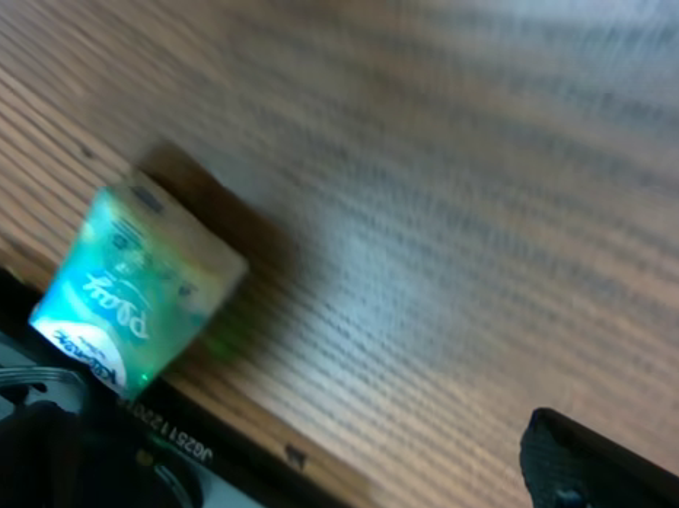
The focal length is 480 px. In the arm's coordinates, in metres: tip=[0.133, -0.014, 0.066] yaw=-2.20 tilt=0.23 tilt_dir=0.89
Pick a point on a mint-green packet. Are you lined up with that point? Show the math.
Mint-green packet: pixel (149, 275)
Going straight down, the gripper lands at: (344, 266)
Offset right in the picture ~ -0.058 m
Offset up in the picture ~ 0.003 m
Picture right, in the arm's axes = (cos(yaw), sin(yaw)) = (cos(-2.20), sin(-2.20)) = (-0.589, -0.808)
Picture up, in the arm's axes = (-sin(yaw), cos(yaw)) = (0.808, -0.589)
Move = offset right * picture right + offset up * picture up = -0.058 * (-0.589, -0.808) + 0.003 * (0.808, -0.589) = (0.037, 0.045) m
Target = tip + move = (0.133, -0.014) + (0.037, 0.045) = (0.170, 0.031) m
Distance to move = sqrt(0.037**2 + 0.045**2) = 0.058 m
Lined up (within 0.02 m)? 0.058 >= 0.02, so no
